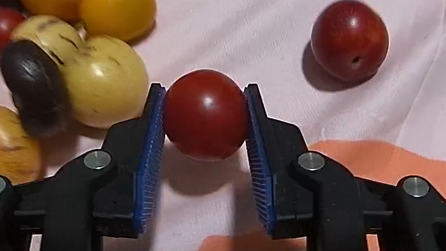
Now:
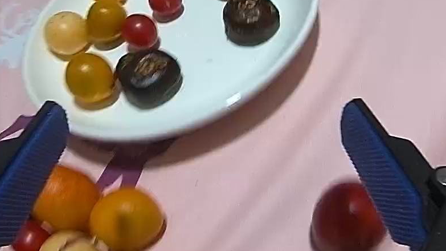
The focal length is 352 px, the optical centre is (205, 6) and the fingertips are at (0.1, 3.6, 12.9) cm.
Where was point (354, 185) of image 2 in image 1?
[358, 3]
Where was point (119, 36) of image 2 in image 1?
out of view
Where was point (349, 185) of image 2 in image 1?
[353, 2]
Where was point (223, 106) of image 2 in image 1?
out of view
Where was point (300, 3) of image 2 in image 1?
out of view
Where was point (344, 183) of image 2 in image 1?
[348, 0]
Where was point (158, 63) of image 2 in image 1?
out of view
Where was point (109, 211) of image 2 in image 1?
out of view
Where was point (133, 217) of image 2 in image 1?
[125, 2]
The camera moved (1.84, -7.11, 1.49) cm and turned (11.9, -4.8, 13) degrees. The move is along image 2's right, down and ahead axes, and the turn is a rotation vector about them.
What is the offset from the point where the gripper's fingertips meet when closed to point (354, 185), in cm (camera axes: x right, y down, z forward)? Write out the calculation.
Same point in image 1: (358, 3)
Lens distortion: too large to triangulate
Depth by eye ≈ 13.7 cm
Right of the camera ≈ 6.9 cm
Down from the camera ≈ 8.3 cm
Offset = (right, down, depth) - fingertips = (6.9, 8.3, 13.7) - (0.1, 3.6, 12.9) = (6.8, 4.7, 0.8) cm
Between the fingers? no
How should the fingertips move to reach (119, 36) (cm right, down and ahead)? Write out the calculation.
Same point in image 1: out of view, so can't triangulate
Depth by eye ≈ 29.5 cm
Right of the camera ≈ -7.4 cm
Down from the camera ≈ 2.6 cm
Offset = (right, down, depth) - fingertips = (-7.4, 2.6, 29.5) - (0.1, 3.6, 12.9) = (-7.5, -1.0, 16.6) cm
Between the fingers? no
